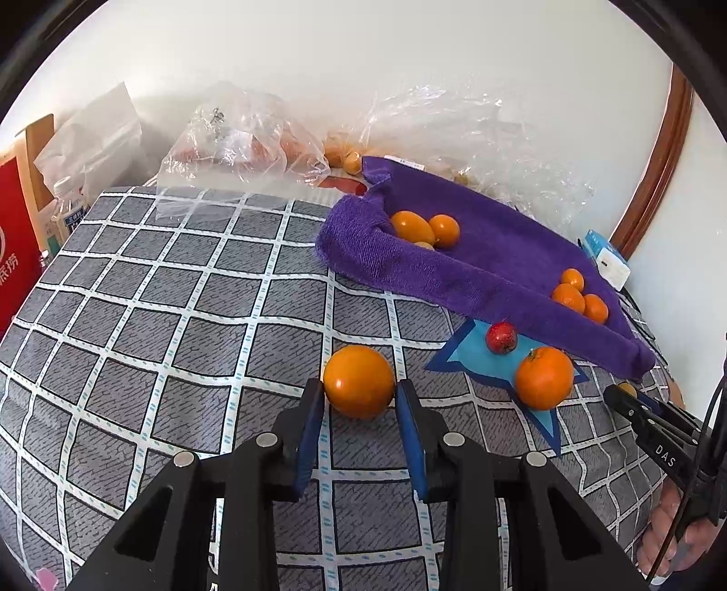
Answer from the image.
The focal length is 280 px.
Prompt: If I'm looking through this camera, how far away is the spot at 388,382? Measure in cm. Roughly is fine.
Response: It's 11cm away.

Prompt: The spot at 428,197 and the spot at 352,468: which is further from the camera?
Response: The spot at 428,197 is further.

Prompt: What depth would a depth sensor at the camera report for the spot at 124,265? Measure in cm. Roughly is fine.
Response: The spot at 124,265 sits about 15cm away.

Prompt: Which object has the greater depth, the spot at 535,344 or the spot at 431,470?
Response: The spot at 535,344, it's more distant.

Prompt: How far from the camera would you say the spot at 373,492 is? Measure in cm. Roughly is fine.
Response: 10cm from the camera.

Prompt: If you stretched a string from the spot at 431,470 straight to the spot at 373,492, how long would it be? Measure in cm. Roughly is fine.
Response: roughly 5cm

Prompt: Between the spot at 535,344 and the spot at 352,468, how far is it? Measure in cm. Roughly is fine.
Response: About 18cm, straight-line.

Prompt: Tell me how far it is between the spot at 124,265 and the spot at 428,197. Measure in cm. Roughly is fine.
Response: 32cm or so.

